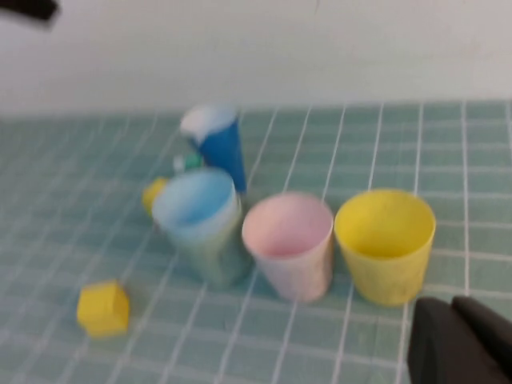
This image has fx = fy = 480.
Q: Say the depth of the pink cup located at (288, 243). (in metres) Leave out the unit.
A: 0.451
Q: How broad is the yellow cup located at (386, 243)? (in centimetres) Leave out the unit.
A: 7.1
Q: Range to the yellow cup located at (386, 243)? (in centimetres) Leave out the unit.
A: 43.4
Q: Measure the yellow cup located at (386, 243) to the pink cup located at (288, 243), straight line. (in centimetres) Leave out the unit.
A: 8.8
